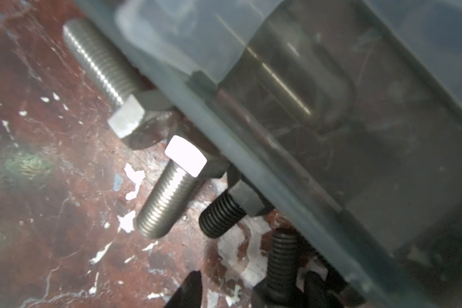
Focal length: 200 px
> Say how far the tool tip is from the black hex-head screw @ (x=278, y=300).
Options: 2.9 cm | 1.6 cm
1.6 cm
